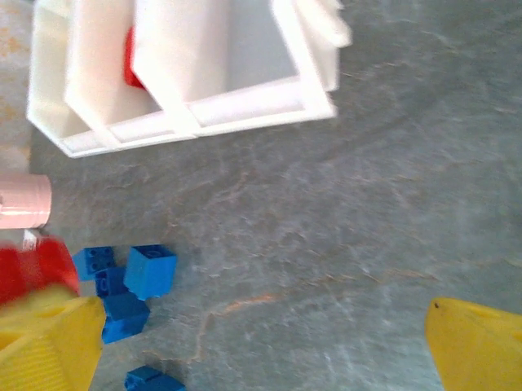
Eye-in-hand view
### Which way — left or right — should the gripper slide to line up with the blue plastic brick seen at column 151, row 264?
Left

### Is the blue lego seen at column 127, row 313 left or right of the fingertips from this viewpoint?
Left

